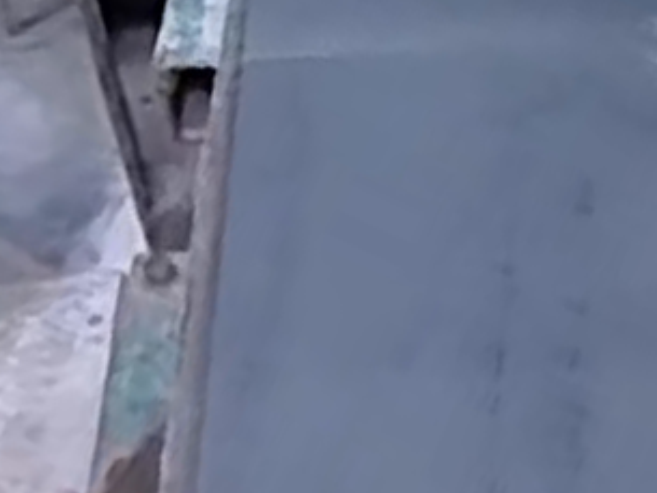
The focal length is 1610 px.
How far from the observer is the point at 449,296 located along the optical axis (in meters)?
0.743

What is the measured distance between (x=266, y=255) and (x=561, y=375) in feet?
0.509

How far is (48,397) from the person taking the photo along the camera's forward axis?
3.908 ft

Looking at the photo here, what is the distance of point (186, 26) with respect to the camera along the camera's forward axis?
90.0cm

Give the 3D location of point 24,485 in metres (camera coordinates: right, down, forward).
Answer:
(-0.215, 0.169, 1.143)

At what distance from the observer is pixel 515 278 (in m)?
0.744

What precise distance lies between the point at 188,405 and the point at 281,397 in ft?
0.134

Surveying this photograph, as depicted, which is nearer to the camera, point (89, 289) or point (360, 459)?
point (360, 459)

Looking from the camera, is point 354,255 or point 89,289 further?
point 89,289

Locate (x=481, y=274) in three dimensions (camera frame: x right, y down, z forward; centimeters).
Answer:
(7.1, 1.3, 75.0)

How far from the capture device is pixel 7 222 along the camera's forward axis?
72.86 inches

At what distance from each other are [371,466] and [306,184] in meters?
0.171

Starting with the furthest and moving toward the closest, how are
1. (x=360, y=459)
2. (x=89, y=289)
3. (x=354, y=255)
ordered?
(x=89, y=289), (x=354, y=255), (x=360, y=459)

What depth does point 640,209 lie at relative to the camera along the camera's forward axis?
2.497 feet

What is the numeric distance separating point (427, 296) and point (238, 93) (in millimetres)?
169

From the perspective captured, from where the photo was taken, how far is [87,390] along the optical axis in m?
1.187

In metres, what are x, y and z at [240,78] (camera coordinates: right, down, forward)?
(-0.047, -0.089, 0.852)

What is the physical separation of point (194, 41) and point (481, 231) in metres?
0.220

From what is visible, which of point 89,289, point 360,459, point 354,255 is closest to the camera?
point 360,459

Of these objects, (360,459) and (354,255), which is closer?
(360,459)

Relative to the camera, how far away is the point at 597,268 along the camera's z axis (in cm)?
74.1

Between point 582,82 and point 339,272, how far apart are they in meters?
0.175

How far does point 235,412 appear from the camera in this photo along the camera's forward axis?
2.317ft
